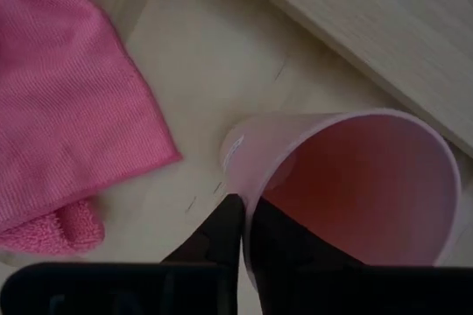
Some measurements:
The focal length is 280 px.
How far away from the viewer does the pink cloth at (51, 128) sit? (in mm) Use a full sentence.
By my estimate, the pink cloth at (51, 128) is 174 mm from the camera.
Is the gripper going to be short of the pink cup at (354, 171) even after moving 67 mm in the direction it points? Return a boolean.
False
If you want to line up with the pink cloth at (51, 128), is it a left or a right move? Use a full sentence.
Relative to my fingers, the pink cloth at (51, 128) is on my left.
Up or down, in the image from the gripper's camera, to point the fingers at the pink cloth at (51, 128)? Use a full sentence.
To point right at the pink cloth at (51, 128), the image-frame shift for the gripper is up.
Please state the horizontal and vertical adjustment that aligns the gripper's axis with the pink cup at (354, 171). (in mm) Use a full sentence.
Aligning the claw with the pink cup at (354, 171) in the gripper's frame takes 60 mm to the right and 1 mm up.
